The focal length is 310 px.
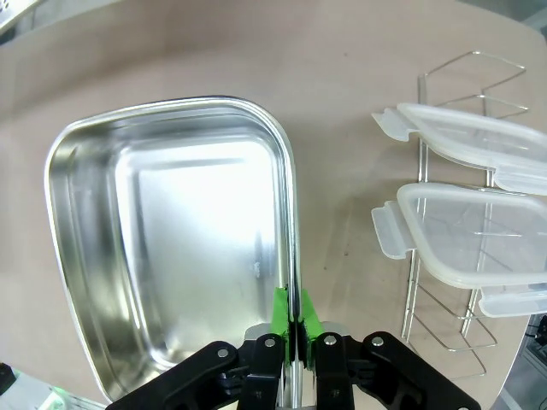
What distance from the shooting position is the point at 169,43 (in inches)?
11.64

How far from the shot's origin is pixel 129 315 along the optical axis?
0.965 ft

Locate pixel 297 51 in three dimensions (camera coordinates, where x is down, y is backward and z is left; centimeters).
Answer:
(-16.5, -28.9, -2.5)

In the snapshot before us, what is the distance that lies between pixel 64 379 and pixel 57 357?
0.050 metres

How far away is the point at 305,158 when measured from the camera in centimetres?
30.6

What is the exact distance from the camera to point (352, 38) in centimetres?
28.3

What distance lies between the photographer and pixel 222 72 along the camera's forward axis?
0.298 meters

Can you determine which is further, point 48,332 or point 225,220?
point 48,332

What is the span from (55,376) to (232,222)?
452 millimetres

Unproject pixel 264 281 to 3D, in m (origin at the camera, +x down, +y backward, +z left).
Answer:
(0.067, -0.298, 0.009)

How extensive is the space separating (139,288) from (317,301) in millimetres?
195

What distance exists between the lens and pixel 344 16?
0.279 meters

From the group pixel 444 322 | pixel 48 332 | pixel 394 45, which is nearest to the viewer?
pixel 394 45

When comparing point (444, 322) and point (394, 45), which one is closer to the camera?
point (394, 45)

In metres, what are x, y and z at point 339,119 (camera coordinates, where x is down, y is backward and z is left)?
(-0.094, -0.298, -0.066)

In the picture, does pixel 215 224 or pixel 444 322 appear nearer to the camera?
pixel 215 224

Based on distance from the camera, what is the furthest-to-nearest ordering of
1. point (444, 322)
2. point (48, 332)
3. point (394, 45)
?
point (48, 332) > point (444, 322) > point (394, 45)

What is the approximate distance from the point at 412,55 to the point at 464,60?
0.222ft

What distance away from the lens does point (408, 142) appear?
0.970 feet

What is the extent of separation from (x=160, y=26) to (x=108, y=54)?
0.072m

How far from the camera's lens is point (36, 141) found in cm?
32.4

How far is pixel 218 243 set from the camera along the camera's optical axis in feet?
0.967

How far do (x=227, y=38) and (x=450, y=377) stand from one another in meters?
0.513
